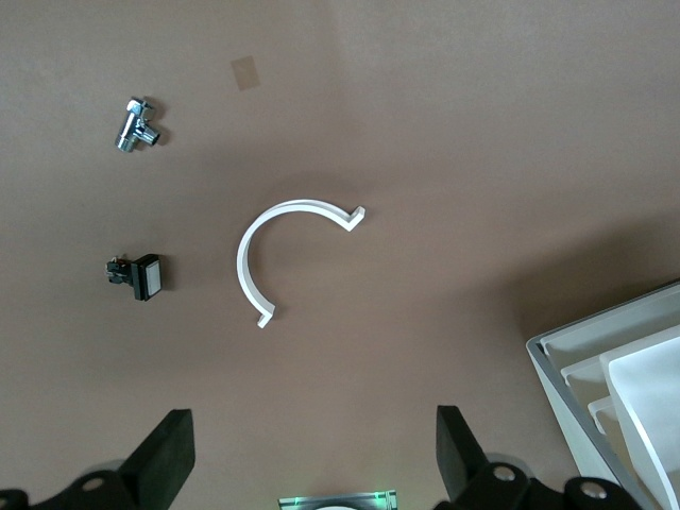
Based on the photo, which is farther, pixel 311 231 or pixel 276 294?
pixel 276 294

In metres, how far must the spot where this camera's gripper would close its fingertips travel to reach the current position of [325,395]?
0.446

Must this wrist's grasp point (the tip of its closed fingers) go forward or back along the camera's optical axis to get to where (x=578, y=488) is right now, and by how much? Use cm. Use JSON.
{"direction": "back", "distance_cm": 6.8}

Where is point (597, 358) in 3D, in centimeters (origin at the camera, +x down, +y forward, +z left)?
(11.2, 46.4, -28.9)

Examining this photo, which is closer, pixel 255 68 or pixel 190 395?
pixel 255 68

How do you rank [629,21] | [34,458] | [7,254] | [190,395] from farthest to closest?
[34,458] > [190,395] > [7,254] > [629,21]

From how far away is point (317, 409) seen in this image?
600 millimetres

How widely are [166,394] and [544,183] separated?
1.893 ft

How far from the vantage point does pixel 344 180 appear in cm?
47.0

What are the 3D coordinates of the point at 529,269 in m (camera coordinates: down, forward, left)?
(0.012, 0.509, -0.231)

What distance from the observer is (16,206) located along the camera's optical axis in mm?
487

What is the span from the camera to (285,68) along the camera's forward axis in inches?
16.77

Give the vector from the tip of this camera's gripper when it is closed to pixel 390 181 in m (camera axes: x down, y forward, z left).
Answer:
(-0.152, 0.306, -0.064)

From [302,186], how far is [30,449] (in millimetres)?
606

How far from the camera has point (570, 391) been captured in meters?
0.451

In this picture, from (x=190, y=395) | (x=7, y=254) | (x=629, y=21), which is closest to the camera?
(x=629, y=21)

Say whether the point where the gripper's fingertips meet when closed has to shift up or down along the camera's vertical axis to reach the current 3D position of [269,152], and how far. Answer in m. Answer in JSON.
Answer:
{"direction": "up", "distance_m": 0.182}

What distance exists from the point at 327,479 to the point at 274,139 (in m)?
0.527

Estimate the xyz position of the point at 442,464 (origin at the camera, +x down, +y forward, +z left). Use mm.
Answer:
(71, 142, -34)

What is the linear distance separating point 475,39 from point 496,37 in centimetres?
2.1

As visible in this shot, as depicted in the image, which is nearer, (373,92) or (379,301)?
(373,92)

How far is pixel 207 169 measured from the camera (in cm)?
46.7

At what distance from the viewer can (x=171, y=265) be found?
51.4 centimetres

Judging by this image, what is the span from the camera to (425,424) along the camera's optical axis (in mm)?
608

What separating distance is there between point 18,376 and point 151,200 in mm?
352

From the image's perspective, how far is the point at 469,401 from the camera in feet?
1.938

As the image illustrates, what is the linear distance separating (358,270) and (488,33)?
291mm
